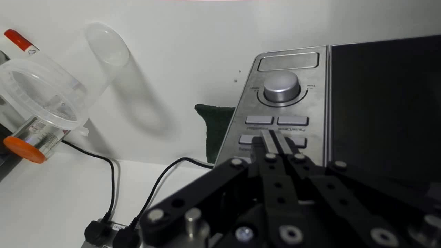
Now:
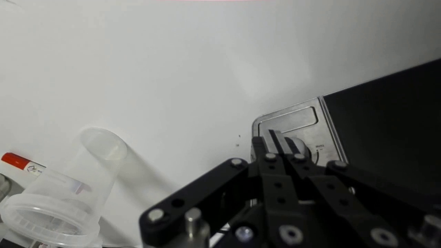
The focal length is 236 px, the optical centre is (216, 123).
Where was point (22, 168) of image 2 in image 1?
[23, 49]
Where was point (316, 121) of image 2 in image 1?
[316, 65]
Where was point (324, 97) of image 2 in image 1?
[332, 47]
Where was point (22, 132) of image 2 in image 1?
[28, 10]
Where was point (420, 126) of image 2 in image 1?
[409, 86]
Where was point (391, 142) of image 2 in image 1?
[377, 94]
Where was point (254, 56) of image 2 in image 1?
out of view
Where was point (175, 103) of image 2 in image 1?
[186, 18]
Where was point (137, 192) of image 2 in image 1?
[130, 105]
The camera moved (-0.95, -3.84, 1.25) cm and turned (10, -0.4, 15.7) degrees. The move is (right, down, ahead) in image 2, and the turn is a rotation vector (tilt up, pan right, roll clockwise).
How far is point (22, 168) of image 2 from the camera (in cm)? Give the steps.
Same point in image 1: (23, 49)
Lens distortion: small
Corrected for the turn = (23, 49) rotated by (-10, 0.4, -15.7) degrees = (22, 145)
Parallax in y = 145 − 168 = -23 px
Pixels from centre = 145 − 123 = 22 px
Depth = (focal length × move down − pixels from centre × move ahead) ÷ parallax = (236 × (-3.84) − 22 × 1.25) ÷ (-23) = (-906.24 − 27.5) ÷ (-23) = -933.74 ÷ (-23) = 40.6 cm
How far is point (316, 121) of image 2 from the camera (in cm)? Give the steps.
Same point in image 1: (316, 65)
Lens distortion: small
Corrected for the turn = (316, 65) rotated by (-10, 0.4, -15.7) degrees = (301, 83)
Parallax in y = 83 − 121 = -38 px
Pixels from centre = 83 − 123 = -40 px
Depth = (focal length × move down − pixels from centre × move ahead) ÷ parallax = (236 × (-3.84) − (-40) × 1.25) ÷ (-38) = (-906.24 − (-50)) ÷ (-38) = -856.24 ÷ (-38) = 22.5 cm
